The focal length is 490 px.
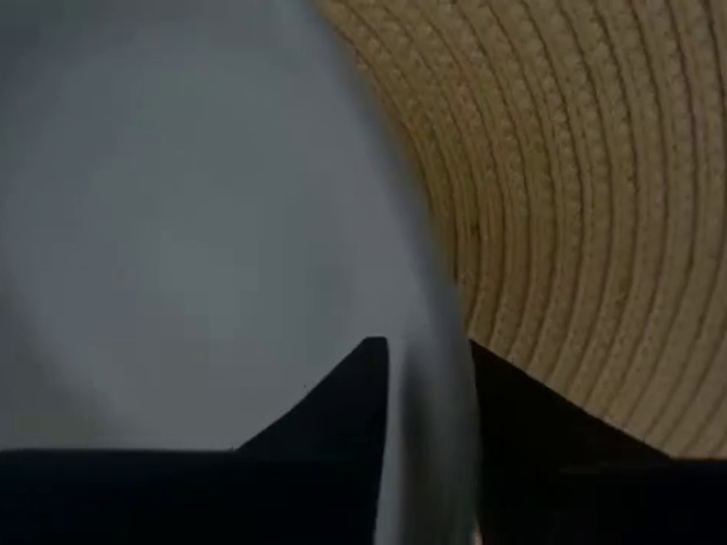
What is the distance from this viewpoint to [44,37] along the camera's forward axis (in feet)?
0.397

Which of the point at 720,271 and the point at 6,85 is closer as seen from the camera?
the point at 720,271

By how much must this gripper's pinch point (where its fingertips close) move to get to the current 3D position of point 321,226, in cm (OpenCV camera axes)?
(-2.4, -3.1, 0.6)

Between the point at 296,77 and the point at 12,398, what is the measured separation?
12.7 cm

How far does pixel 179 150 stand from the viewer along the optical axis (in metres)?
0.121

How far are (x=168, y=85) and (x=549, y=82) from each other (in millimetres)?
84

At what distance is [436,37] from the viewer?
3.87 inches

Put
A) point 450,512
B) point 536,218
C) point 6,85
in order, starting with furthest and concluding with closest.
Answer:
point 6,85 > point 536,218 > point 450,512

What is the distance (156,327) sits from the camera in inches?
5.49

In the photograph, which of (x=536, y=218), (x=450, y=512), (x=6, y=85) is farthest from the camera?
(x=6, y=85)

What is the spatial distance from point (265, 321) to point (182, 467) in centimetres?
9.3

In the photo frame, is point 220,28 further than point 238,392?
No

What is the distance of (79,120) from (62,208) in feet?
0.084

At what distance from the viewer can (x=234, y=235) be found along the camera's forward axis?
4.85 inches

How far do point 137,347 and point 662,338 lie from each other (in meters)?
0.137

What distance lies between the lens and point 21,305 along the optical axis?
14.8 cm

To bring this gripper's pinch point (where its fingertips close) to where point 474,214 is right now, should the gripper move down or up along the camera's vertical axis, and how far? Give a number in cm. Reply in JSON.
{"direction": "up", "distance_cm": 3.3}

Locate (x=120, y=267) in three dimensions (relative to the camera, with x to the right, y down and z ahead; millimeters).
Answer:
(-67, -1, 138)

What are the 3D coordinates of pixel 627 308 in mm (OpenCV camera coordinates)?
(57, 8, 103)

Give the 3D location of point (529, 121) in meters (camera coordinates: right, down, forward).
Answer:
(0.034, -0.030, 0.098)

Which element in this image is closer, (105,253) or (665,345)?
(665,345)

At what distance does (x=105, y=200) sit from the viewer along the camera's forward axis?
5.21 inches

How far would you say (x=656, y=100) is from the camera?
0.089 metres

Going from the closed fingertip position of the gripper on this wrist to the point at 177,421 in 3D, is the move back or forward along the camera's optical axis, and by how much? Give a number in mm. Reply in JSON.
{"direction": "forward", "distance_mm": 37}

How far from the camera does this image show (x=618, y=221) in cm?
9.7

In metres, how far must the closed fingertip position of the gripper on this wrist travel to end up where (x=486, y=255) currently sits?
0.027

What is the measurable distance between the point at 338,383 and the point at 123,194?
0.283 feet
